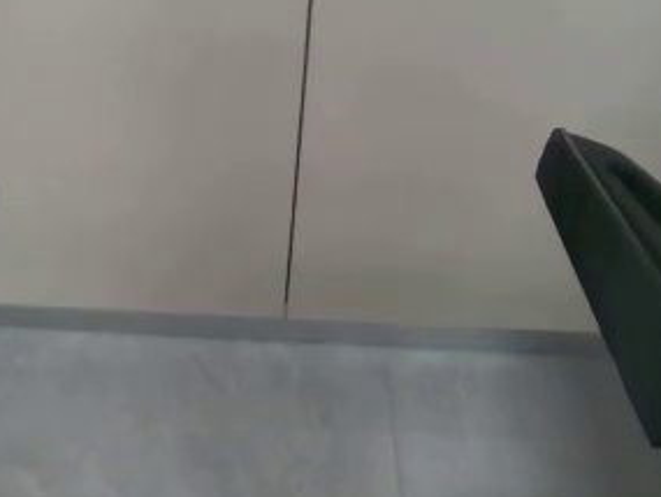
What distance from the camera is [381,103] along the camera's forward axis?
577 mm

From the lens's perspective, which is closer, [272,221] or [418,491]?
[272,221]

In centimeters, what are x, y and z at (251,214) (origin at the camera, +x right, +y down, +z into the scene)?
(-7.2, -3.1, 66.3)

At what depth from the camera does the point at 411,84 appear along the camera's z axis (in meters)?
0.57

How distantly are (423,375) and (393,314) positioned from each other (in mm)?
130

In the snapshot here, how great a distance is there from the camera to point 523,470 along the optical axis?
0.82 meters

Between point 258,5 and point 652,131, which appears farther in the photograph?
point 652,131

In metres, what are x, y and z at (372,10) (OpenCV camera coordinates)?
(0.026, -0.163, 0.515)

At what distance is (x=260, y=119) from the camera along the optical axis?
1.907 ft

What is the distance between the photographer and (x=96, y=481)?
2.451ft

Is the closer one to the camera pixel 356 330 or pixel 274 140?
pixel 274 140

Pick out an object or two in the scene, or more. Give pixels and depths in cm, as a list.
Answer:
- cabinet doors (309, 1): 50.9 cm

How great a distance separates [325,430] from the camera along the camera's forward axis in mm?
822

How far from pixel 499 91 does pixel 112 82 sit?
289 mm

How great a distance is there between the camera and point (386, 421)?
2.747ft

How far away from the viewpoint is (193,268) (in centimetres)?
71.5

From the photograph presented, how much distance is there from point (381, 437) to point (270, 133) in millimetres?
383

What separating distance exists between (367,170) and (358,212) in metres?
0.05
